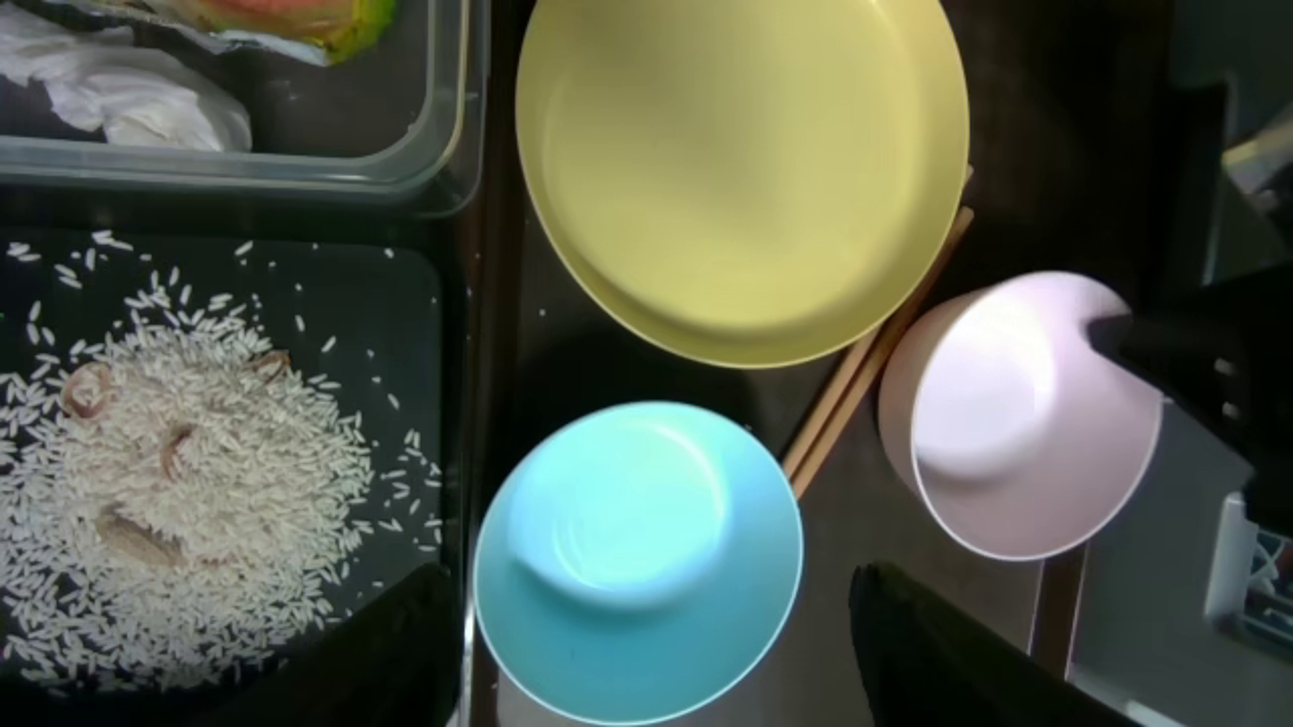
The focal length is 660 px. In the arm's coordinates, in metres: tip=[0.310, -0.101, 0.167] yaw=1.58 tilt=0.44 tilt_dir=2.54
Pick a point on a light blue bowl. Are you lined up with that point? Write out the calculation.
Light blue bowl: at (635, 574)
Going straight down, the gripper lands at: (533, 408)
Offset right in the image ≈ 0.042 m
Offset up in the image ≈ -0.072 m
Image right, in the arm's axes = (cos(yaw), sin(yaw)) = (cos(1.58), sin(1.58)) = (-0.009, 1.000)
Image up, in the arm's axes = (-sin(yaw), cos(yaw)) = (-1.000, -0.009)
Move = offset right × image right + offset up × image up = 0.042 × (-0.009, 1.000) + (-0.072) × (-1.000, -0.009) = (0.072, 0.043) m
Target = tip + move = (0.310, -0.101) + (0.072, 0.043) = (0.382, -0.058) m
Distance to move = √(0.072² + 0.043²) = 0.084 m
Lined up (within 0.02 m)? 0.084 ≥ 0.02, so no
